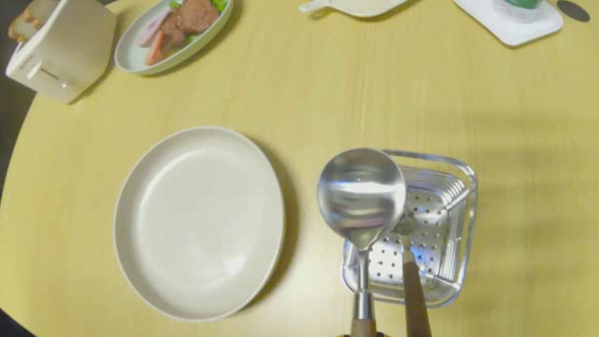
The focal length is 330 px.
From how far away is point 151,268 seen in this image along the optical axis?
342mm

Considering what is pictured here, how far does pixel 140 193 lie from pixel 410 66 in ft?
1.15

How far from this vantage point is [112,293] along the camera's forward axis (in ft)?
1.20

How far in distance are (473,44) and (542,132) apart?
148mm

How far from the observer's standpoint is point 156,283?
332 millimetres

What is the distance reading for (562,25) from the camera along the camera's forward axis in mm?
312

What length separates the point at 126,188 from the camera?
0.36 m

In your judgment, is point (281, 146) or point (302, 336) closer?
point (302, 336)

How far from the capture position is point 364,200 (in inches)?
6.72

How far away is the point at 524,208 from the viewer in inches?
10.64

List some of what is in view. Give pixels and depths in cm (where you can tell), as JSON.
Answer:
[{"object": "wire cutlery holder", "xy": [444, 219]}, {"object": "metal spoon", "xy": [362, 195], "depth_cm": 17.2}, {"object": "white toaster-like box", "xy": [63, 44]}, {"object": "white square tray", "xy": [500, 25], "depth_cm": 33.3}, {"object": "pale round plate", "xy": [199, 222], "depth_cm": 34.5}]

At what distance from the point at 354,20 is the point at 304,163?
0.749 ft

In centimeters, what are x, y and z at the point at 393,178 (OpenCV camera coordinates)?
(4.9, 0.6, 17.2)

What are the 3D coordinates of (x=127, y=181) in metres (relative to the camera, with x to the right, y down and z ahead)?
(-0.203, 0.010, 0.357)

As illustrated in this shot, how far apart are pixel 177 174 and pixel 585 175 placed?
1.481 feet

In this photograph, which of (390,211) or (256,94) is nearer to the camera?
(390,211)

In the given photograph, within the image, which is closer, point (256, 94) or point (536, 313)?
point (536, 313)

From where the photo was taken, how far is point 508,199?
0.28 m
